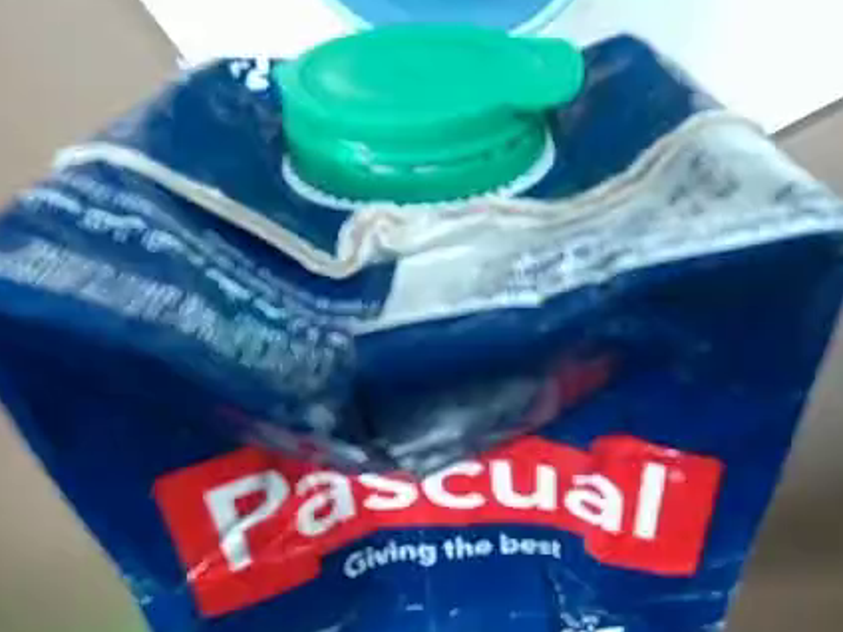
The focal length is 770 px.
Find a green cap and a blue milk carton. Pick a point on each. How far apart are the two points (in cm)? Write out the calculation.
Green cap: pixel (424, 112), depth ≈ 8.0 cm
Blue milk carton: pixel (462, 503), depth ≈ 7.6 cm
Offset in the image plane ≈ 4.1 cm
Depth offset = 8.0 − 7.6 = 0.4 cm
Distance = √(offset in the image plane² + depth offset²) = √(4.1² + 0.4²) = 4.1 cm
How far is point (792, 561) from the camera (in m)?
0.407
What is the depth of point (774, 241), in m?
0.062
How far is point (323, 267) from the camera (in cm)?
7.1
